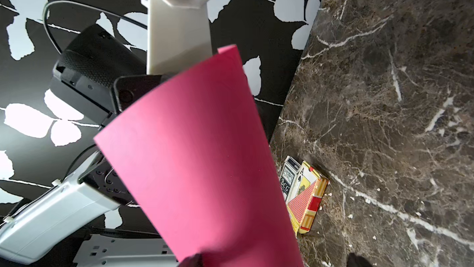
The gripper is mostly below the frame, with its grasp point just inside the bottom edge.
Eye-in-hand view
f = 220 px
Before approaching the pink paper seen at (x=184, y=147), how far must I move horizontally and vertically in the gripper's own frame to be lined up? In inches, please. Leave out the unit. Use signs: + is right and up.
[-1.2, 2.0]

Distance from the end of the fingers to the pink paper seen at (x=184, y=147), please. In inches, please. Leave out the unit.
2.3

